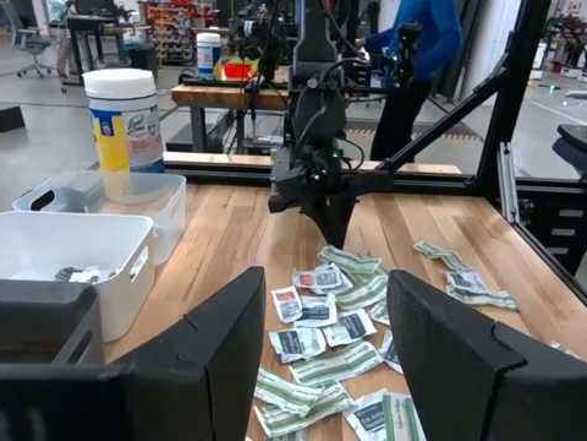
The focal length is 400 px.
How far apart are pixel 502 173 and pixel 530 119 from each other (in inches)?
167.78

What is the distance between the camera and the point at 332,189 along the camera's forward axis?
1.774 feet

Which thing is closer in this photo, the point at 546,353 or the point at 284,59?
the point at 546,353

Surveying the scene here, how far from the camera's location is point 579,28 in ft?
15.63

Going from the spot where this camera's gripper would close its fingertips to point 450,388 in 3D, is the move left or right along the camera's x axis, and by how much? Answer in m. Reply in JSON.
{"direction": "right", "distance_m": 0.018}

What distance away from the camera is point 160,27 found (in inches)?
214.55

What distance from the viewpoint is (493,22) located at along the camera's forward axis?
12.157 ft

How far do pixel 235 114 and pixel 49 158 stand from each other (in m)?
1.67

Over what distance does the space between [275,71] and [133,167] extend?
1312mm

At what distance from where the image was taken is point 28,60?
5553mm

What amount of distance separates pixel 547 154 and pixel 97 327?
3749mm

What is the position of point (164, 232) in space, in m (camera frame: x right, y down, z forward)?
(-0.169, 0.015, 0.519)

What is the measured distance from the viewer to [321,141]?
0.51m

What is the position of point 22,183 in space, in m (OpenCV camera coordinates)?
(-1.888, -0.259, 2.760)

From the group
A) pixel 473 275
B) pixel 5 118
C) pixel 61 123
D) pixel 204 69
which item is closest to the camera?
pixel 473 275

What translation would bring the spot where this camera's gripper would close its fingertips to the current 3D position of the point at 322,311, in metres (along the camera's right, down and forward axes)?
(0.022, 0.085, 0.346)

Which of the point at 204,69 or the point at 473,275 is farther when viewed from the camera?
the point at 204,69

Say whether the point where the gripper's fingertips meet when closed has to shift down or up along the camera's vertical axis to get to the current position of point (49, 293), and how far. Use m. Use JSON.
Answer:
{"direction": "down", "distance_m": 0.047}

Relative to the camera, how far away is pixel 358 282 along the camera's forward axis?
0.51 meters

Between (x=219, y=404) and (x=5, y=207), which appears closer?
(x=219, y=404)

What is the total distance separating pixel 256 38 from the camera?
5.340 ft

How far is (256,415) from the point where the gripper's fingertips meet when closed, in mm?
270

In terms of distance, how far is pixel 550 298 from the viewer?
19.37 inches

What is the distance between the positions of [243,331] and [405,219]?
2.068ft

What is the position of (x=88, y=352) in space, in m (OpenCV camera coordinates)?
(-0.175, 0.113, 0.338)

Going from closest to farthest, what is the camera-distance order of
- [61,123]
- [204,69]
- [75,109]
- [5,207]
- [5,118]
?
1. [204,69]
2. [5,207]
3. [5,118]
4. [61,123]
5. [75,109]

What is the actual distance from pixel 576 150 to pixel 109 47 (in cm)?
536.9
